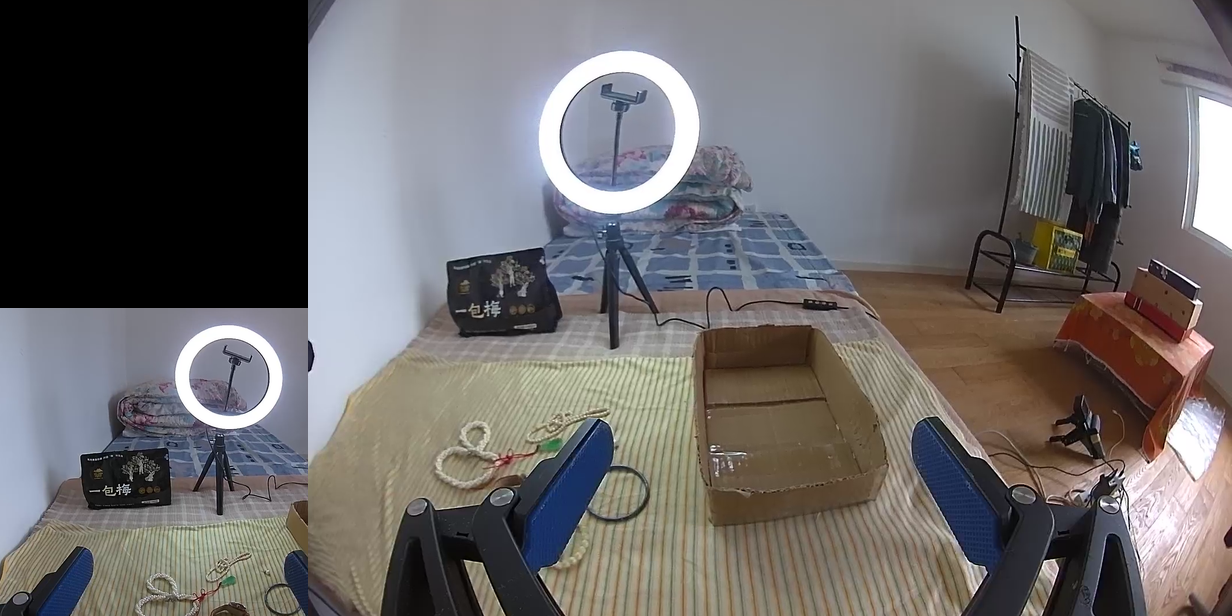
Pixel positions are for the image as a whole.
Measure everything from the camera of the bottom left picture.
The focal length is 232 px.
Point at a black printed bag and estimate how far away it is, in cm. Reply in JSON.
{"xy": [126, 480], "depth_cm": 58.9}
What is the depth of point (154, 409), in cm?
124.4
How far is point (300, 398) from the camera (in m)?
1.702
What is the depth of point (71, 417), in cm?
73.4
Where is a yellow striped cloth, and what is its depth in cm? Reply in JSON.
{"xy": [119, 555], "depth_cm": 43.7}
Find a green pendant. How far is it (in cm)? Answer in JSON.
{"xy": [229, 580], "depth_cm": 38.5}
